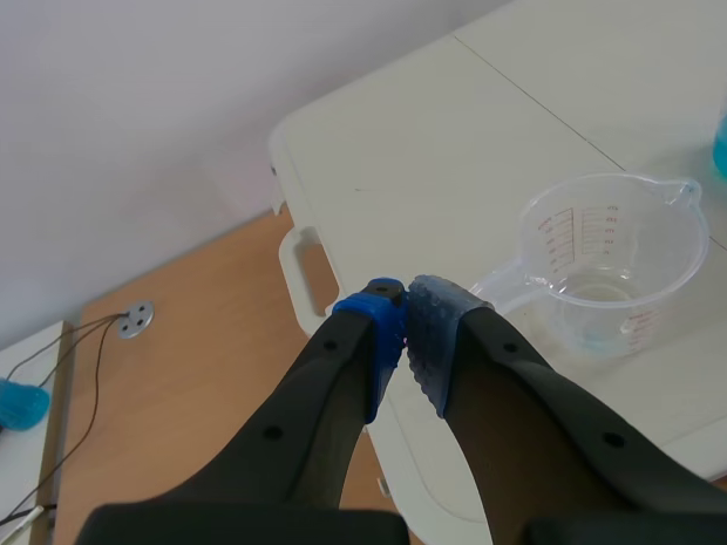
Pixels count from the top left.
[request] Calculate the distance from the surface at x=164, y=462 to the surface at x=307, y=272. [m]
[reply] 0.356
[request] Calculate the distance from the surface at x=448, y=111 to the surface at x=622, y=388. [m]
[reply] 0.332
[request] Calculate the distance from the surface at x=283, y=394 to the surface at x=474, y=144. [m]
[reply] 0.429
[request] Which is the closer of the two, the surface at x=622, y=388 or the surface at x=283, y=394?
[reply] surface at x=283, y=394
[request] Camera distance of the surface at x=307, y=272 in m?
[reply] 0.439
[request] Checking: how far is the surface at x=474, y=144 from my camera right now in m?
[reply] 0.451
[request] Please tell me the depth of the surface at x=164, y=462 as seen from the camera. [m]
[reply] 0.591
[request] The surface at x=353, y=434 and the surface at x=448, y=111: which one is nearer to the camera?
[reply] surface at x=353, y=434
